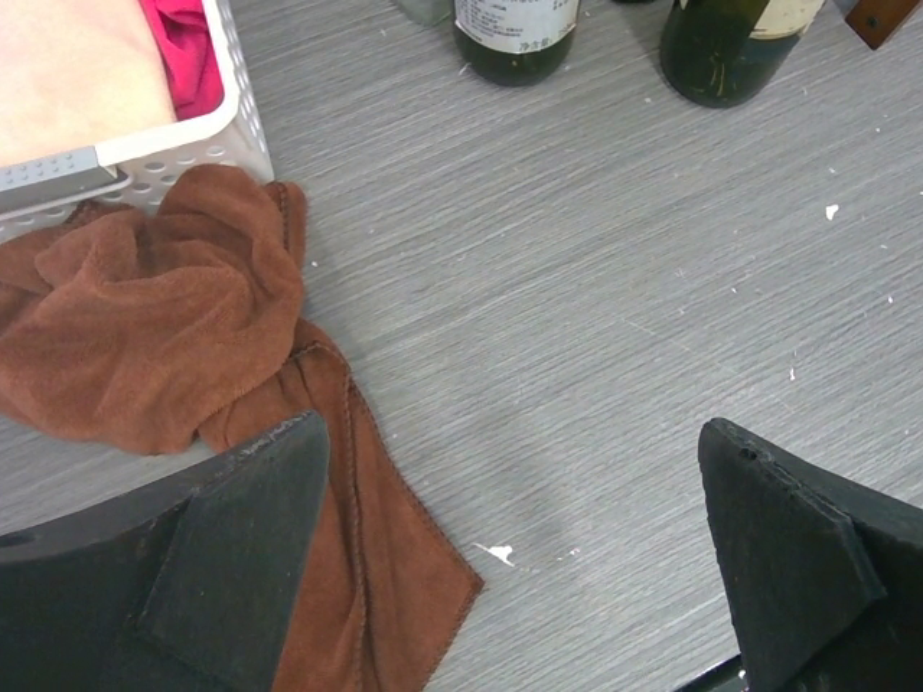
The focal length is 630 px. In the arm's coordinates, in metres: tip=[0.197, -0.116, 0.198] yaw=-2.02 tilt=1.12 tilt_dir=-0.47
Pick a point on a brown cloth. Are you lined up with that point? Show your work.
Brown cloth: pixel (143, 348)
Going straight down, the gripper lands at: (497, 468)
Error right in the image ≈ -0.160 m
Error up in the image ≈ 0.048 m
Image right, in the arm's axes = (cos(yaw), sin(yaw)) = (cos(-2.02), sin(-2.02)) = (-0.434, -0.901)
Image up, in the arm's axes = (-sin(yaw), cos(yaw)) = (0.901, -0.434)
Move = error right × image right + error up × image up = -0.160 × (-0.434, -0.901) + 0.048 × (0.901, -0.434) = (0.113, 0.123) m
Goal = tip + move = (0.197, -0.116) + (0.113, 0.123) = (0.310, 0.007) m
Distance to move = √(0.113² + 0.123²) = 0.167 m
Lined up (within 0.02 m)? 0.167 ≥ 0.02, so no
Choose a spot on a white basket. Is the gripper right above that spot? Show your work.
White basket: pixel (186, 144)
Going straight down, the gripper lands at: (497, 468)
Error right in the image ≈ -0.145 m
Error up in the image ≈ 0.139 m
Image right, in the arm's axes = (cos(yaw), sin(yaw)) = (cos(-2.02), sin(-2.02)) = (-0.434, -0.901)
Image up, in the arm's axes = (-sin(yaw), cos(yaw)) = (0.901, -0.434)
Move = error right × image right + error up × image up = -0.145 × (-0.434, -0.901) + 0.139 × (0.901, -0.434) = (0.188, 0.070) m
Goal = tip + move = (0.197, -0.116) + (0.188, 0.070) = (0.385, -0.046) m
Distance to move = √(0.188² + 0.070²) = 0.201 m
Lined up (within 0.02 m)? 0.201 ≥ 0.02, so no
